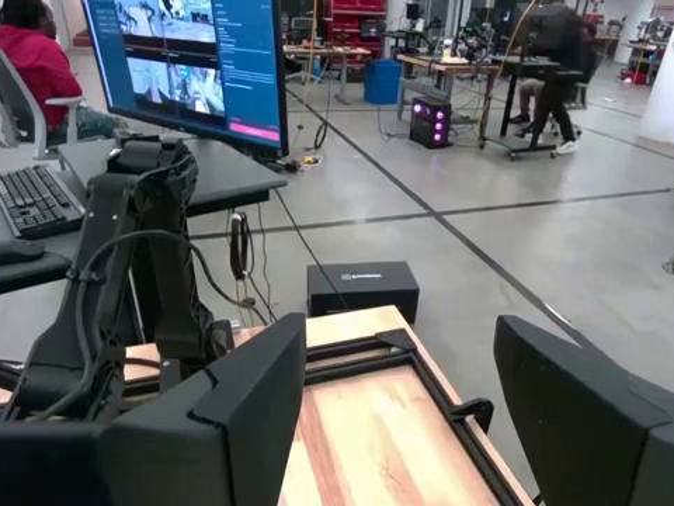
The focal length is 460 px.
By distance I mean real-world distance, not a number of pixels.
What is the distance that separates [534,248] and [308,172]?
2.103 metres

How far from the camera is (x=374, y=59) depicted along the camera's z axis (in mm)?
6299

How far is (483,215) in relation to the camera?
358.7 cm

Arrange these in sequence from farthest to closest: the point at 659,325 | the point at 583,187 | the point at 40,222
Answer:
the point at 583,187 → the point at 659,325 → the point at 40,222

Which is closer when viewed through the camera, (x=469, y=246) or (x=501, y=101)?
(x=469, y=246)

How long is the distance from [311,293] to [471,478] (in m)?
1.627

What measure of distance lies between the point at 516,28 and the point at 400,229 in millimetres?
2678

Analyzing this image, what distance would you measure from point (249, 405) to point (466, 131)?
19.001ft

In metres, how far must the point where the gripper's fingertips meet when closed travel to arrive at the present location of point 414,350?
0.757

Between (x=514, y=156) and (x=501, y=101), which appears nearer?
(x=514, y=156)

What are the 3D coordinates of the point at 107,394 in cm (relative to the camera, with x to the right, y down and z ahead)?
(-20.6, 12.7, 41.7)

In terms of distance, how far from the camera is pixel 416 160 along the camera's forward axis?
4684 millimetres

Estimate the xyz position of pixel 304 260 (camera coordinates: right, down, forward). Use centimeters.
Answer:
(-20.4, 4.8, 288.8)

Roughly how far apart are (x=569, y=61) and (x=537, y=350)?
530.7 centimetres

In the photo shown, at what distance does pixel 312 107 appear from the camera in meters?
6.097

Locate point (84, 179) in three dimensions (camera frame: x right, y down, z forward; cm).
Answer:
(-64.3, -18.9, 119.2)

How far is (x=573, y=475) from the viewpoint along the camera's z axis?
72 mm

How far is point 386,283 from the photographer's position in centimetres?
227.2

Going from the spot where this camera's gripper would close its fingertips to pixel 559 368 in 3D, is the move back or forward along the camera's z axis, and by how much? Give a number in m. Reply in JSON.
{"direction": "back", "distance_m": 0.034}

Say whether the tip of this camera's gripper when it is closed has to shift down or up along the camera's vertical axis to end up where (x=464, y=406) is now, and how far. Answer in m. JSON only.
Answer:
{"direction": "down", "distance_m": 0.222}

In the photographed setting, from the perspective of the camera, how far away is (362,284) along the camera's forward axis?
225.4 centimetres

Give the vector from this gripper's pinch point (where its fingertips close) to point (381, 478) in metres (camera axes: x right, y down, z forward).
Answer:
(0.046, 0.295, 0.522)

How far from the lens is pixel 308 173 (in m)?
4.203

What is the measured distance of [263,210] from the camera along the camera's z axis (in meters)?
3.500

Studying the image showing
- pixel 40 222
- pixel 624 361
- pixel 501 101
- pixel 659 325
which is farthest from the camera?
pixel 501 101

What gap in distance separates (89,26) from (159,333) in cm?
102.8

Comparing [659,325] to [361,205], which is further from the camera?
[361,205]
